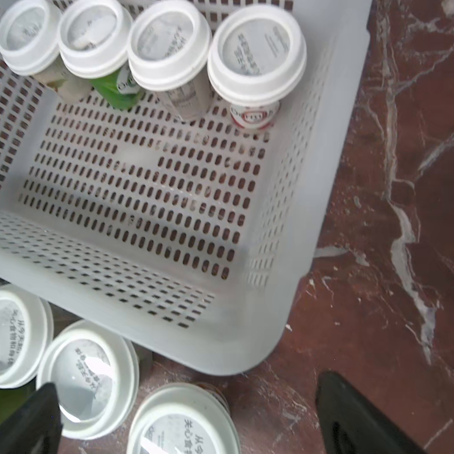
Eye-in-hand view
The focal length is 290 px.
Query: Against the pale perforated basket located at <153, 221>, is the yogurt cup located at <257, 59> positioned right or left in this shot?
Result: right
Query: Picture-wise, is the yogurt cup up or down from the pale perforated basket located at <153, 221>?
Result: up
